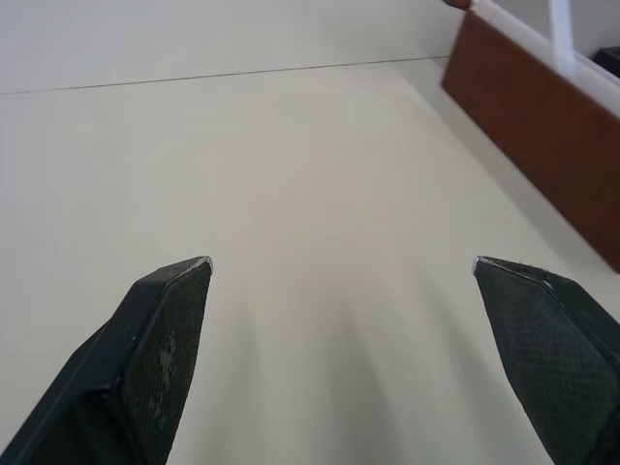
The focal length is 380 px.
nearer item, the spot at 328,412 vs the spot at 165,353: The spot at 165,353
the spot at 398,427 depth from viewpoint: 119 millimeters
front-most of the spot at 558,356, the spot at 469,124: The spot at 558,356
